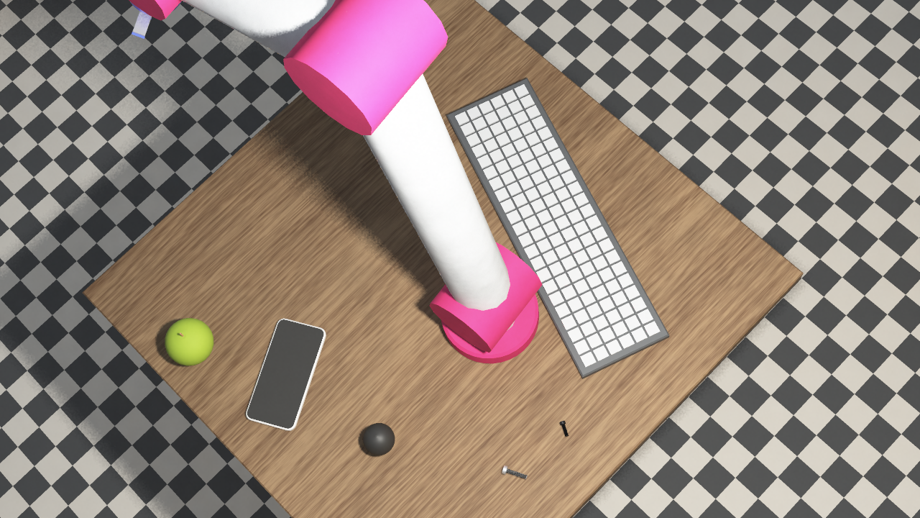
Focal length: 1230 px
distance from the bolt at (x=513, y=473) to the spot at (x=512, y=302)?
0.23 m
distance from the keyboard at (x=557, y=229) to the ball at (x=378, y=439)?
0.38 m
distance from the spot at (x=632, y=314) to the phone at (x=286, y=374)?
0.48 m
